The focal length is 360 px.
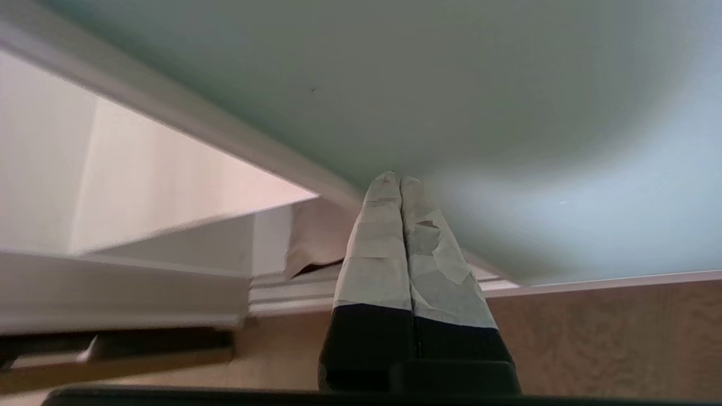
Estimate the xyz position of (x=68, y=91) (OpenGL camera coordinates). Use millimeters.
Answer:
(-548, 212, -669)

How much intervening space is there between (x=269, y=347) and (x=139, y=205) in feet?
2.06

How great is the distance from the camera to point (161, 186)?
1.748 ft

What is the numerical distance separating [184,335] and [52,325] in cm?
39.5

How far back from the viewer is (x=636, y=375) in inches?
26.10

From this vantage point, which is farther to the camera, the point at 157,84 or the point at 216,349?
the point at 216,349

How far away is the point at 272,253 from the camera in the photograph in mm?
1008

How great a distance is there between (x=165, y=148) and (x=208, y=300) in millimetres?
486

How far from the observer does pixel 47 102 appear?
64.2 cm

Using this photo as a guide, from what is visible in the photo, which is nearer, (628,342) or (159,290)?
(628,342)

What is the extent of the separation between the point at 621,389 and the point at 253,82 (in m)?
0.82

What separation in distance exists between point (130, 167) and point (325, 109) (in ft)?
1.94

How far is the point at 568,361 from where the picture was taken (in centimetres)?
71.1

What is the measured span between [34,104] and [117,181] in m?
0.22

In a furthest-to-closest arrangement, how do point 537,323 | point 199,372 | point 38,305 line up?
point 199,372 → point 537,323 → point 38,305

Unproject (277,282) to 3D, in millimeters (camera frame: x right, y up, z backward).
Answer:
(-230, -208, -979)

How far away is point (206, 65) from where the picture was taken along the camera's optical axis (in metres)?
0.10

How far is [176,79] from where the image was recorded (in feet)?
0.34

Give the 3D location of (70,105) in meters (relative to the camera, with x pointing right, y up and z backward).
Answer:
(-0.549, 0.186, -0.674)

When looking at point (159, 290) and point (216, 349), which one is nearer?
point (159, 290)

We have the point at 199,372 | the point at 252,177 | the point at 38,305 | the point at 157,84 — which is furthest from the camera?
the point at 199,372

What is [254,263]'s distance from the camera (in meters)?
1.03

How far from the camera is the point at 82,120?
2.255ft
